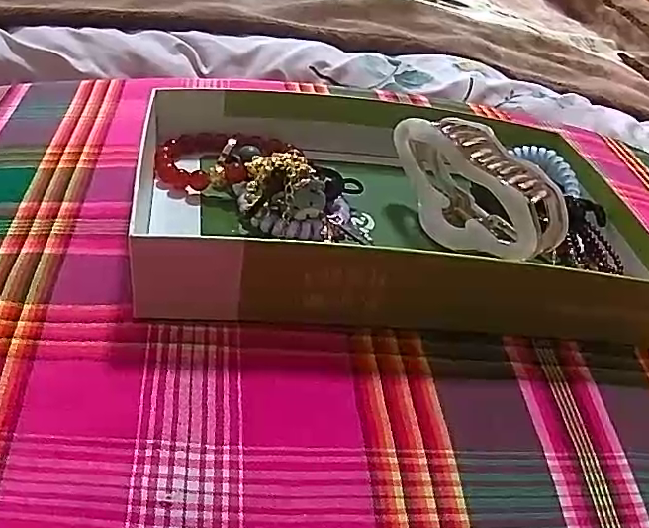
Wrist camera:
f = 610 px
Can you measure the point at 642,352 to the plaid cloth at pixel 169,445?
The 3D distance between the point at 642,352 and the plaid cloth at pixel 169,445 comes to 8.6 inches.
What is the direct line distance between the point at 28,384 and the point at 303,111?
The estimated distance from the point at 303,111 to the point at 28,384 is 8.3 inches.
5 inches: is the plaid cloth at pixel 169,445 farther than that from the camera? (Y/N)
Y.
Which one is more in the foreground, the point at 303,111 or the point at 283,477?
Of the two, the point at 303,111 and the point at 283,477, the one nearest the camera is the point at 283,477.
Is the distance from the camera to the point at 333,34 smaller than the distance from the camera to the point at 524,231? (Y/N)
N.
